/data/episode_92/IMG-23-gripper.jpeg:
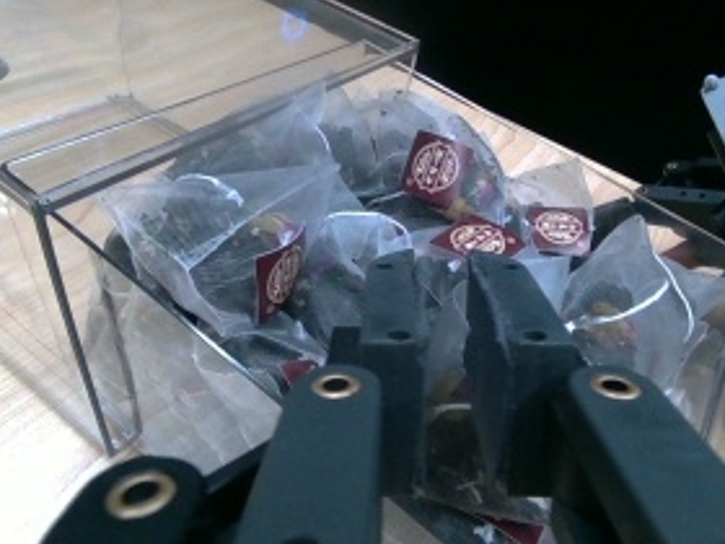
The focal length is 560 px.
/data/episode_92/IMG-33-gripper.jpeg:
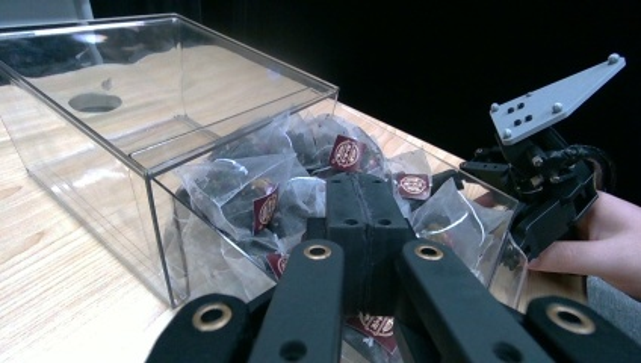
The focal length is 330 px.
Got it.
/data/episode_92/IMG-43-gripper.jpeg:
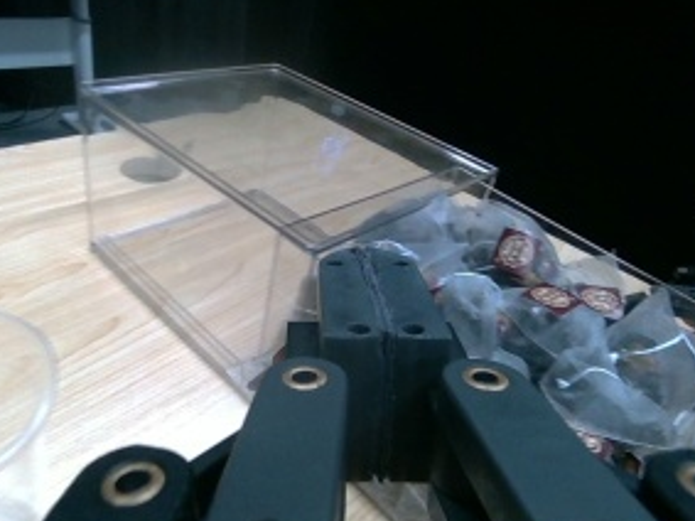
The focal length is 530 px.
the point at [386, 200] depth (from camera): 0.267 meters
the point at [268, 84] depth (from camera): 0.389 meters
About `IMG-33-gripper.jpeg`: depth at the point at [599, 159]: 0.228 meters
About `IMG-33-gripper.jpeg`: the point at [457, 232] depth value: 0.166 meters
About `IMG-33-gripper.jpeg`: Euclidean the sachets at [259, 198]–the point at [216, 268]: 0.042 meters
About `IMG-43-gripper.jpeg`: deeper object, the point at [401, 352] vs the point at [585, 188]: the point at [585, 188]
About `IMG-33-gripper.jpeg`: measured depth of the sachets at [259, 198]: 0.147 meters
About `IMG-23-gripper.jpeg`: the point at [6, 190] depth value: 0.124 meters
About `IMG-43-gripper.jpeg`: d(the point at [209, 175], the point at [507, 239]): 0.145 meters
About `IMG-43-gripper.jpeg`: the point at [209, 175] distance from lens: 0.234 meters
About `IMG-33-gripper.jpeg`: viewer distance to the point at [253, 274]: 0.131 meters
